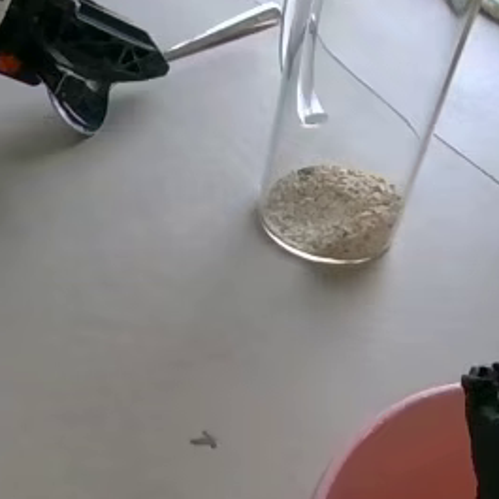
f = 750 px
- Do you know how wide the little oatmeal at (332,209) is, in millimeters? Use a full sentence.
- The span of the little oatmeal at (332,209) from edge to edge is 50 mm.
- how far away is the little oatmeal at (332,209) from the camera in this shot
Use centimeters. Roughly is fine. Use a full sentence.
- The little oatmeal at (332,209) is at a depth of 29 cm.
